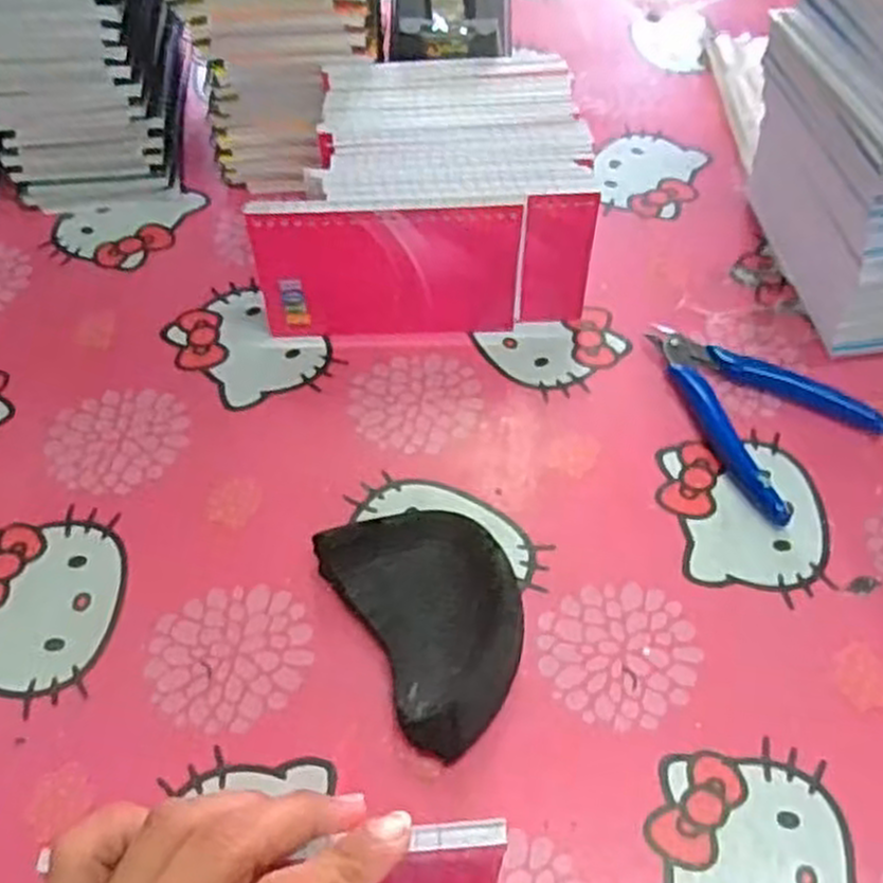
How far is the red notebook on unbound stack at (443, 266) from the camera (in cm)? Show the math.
Edges: (254, 273), (590, 261)
Actual size: about 17.0 cm
Size in the image = sqrt((590 - 254)^2 + (273 - 261)^2) = 336 px
Focal length: about 850 px
Distance from the camera = focal length * actual size / size in the image = 850 * 17.0 / 336 = 43.0 cm
